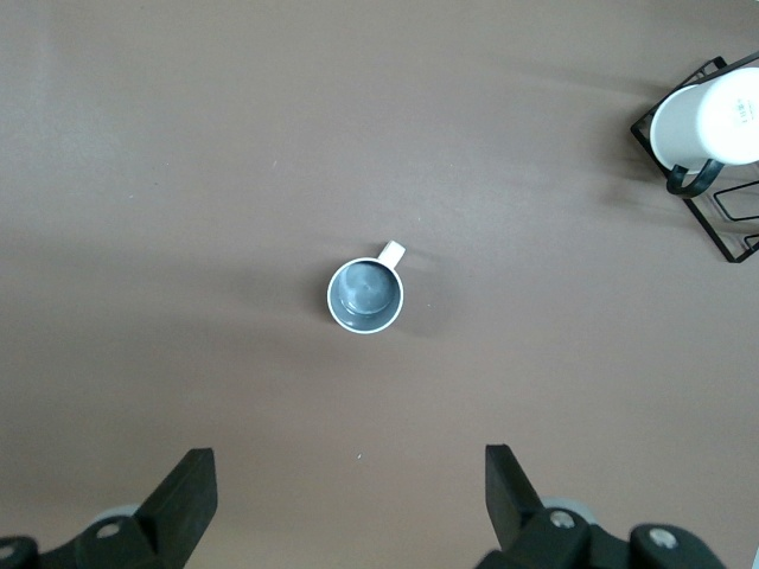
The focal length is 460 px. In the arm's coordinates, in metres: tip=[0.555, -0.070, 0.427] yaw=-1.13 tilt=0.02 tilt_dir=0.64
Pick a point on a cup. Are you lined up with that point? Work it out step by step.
Cup: pixel (364, 291)
Spot straight below the gripper: (371, 301)
Gap right in the picture ≈ -0.009 m
Gap up in the picture ≈ 0.013 m
Picture right, in the arm's axes = (cos(yaw), sin(yaw)) = (cos(-1.13), sin(-1.13)) = (0.427, -0.904)
Picture up, in the arm's axes = (-sin(yaw), cos(yaw)) = (0.904, 0.427)
Move = gap right × picture right + gap up × picture up = -0.009 × (0.427, -0.904) + 0.013 × (0.904, 0.427) = (0.008, 0.014) m
New position = tip + move = (0.555, -0.070) + (0.008, 0.014) = (0.563, -0.056) m
Length of the move = √(0.008² + 0.014²) = 0.016 m
Lined up (within 0.02 m)? 0.016 < 0.02, so yes
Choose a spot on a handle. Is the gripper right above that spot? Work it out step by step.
Handle: pixel (394, 249)
Spot straight below the gripper: (371, 301)
Gap right in the picture ≈ 0.028 m
Gap up in the picture ≈ 0.064 m
Picture right, in the arm's axes = (cos(yaw), sin(yaw)) = (cos(-1.13), sin(-1.13)) = (0.427, -0.904)
Picture up, in the arm's axes = (-sin(yaw), cos(yaw)) = (0.904, 0.427)
Move = gap right × picture right + gap up × picture up = 0.028 × (0.427, -0.904) + 0.064 × (0.904, 0.427) = (0.070, 0.002) m
New position = tip + move = (0.555, -0.070) + (0.070, 0.002) = (0.625, -0.068) m
Length of the move = √(0.070² + 0.002²) = 0.070 m
Lined up (within 0.02 m)? 0.070 ≥ 0.02, so no
